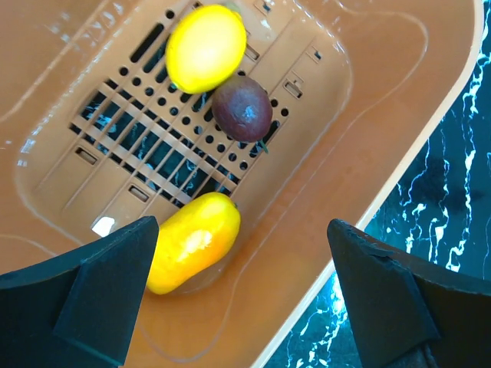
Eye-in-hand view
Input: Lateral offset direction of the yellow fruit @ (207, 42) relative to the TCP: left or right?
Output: left
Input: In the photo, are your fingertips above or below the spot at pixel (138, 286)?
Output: above
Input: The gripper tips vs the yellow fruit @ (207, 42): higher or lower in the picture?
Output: lower
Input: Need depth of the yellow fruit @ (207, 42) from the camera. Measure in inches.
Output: 10.2 in
